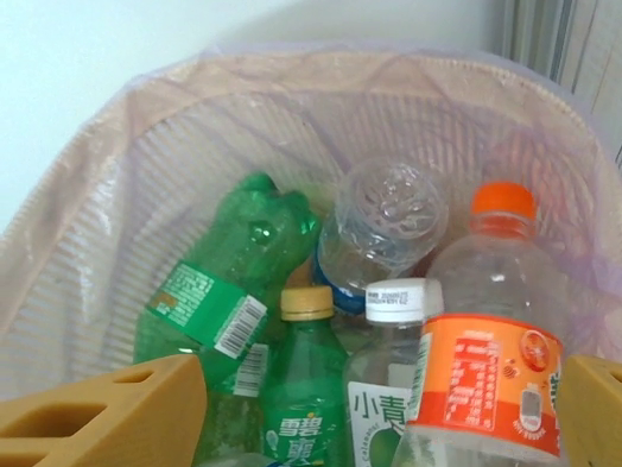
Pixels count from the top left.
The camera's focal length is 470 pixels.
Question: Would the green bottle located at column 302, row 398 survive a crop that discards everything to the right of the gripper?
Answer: yes

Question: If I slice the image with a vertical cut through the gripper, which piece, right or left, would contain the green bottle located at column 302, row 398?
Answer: left

